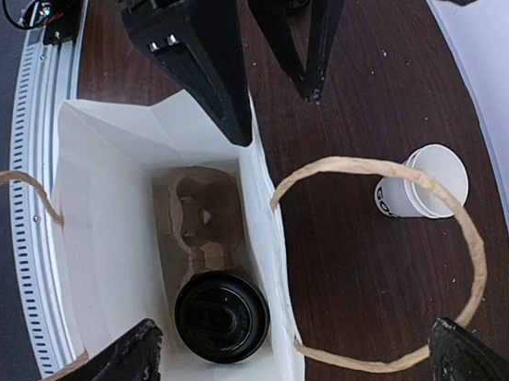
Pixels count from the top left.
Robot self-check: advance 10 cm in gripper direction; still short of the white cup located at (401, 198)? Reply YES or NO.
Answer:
YES
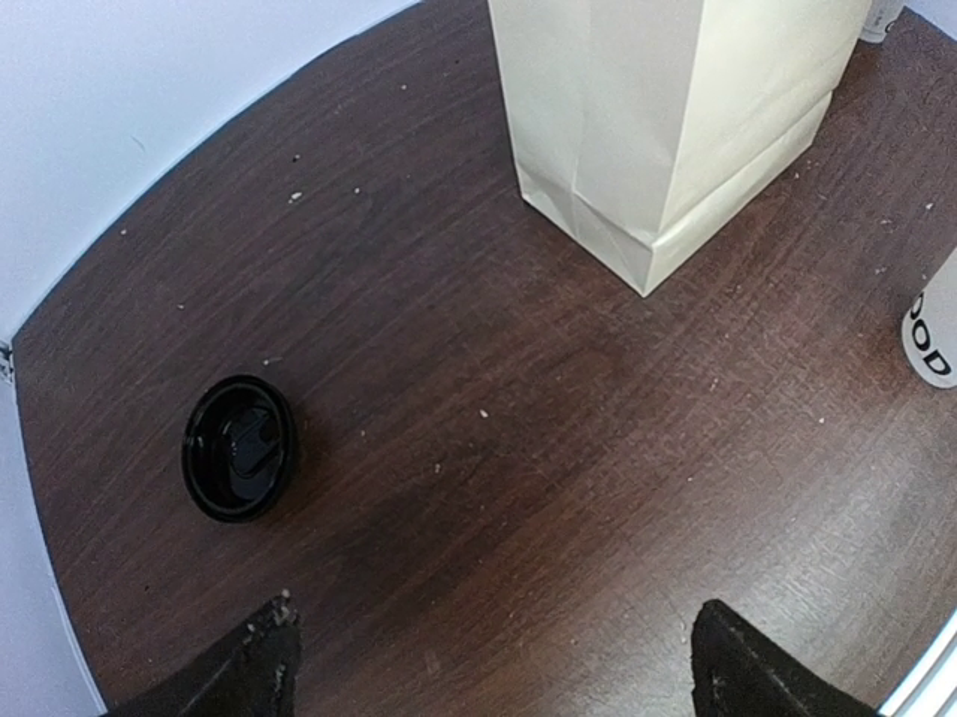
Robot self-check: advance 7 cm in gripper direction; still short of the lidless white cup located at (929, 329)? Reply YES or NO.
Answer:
YES
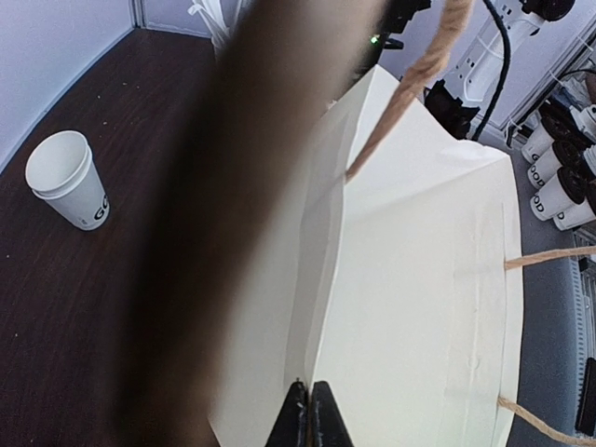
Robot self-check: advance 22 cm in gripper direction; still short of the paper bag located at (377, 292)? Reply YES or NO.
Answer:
NO
